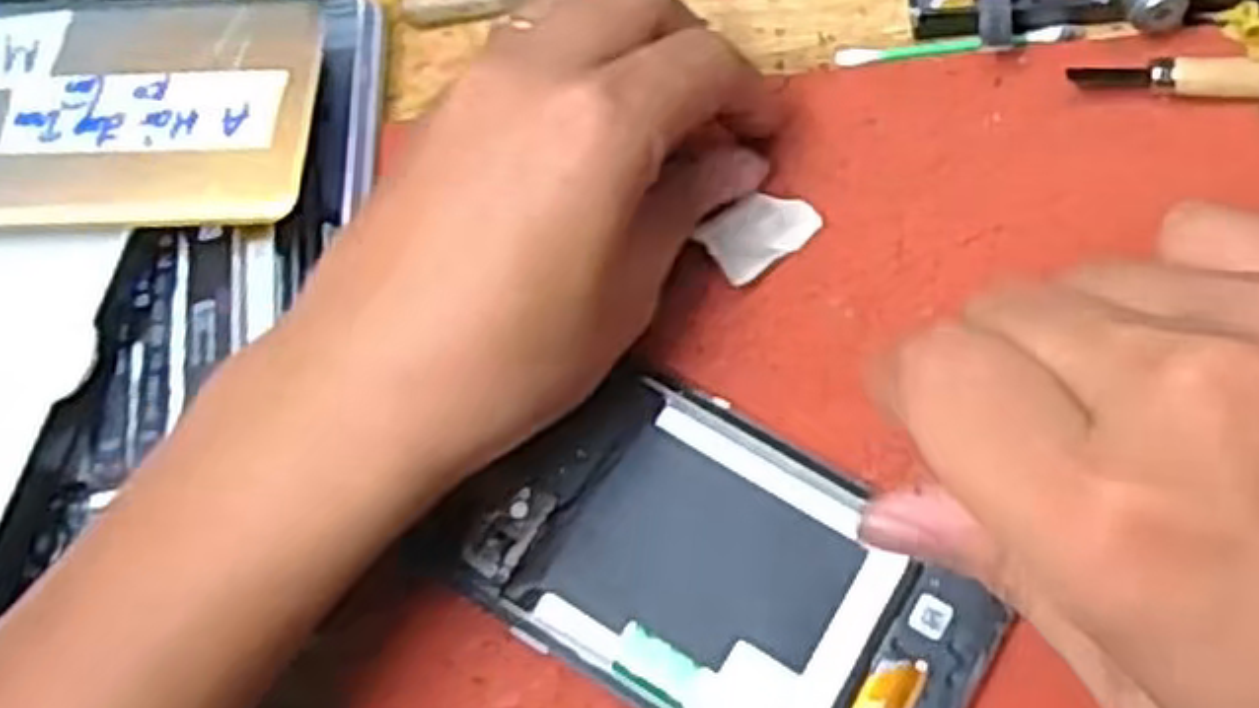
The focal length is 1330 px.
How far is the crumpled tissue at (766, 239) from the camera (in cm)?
36.9
